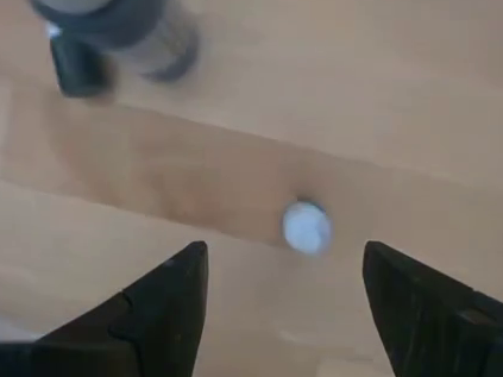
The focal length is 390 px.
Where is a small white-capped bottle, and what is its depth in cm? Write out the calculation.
Location: (306, 227)
Edge pixels: (283, 217), (331, 236)
Size in the image = sqrt((331 - 283)^2 + (236 - 217)^2) = 52 px
Physical size ≈ 2.2 cm
Depth = focal length * physical size / size in the image = 390 * 2.2 / 52 = 16.5 cm
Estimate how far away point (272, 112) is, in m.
0.16
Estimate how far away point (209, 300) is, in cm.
17.7
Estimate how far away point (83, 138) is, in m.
0.17
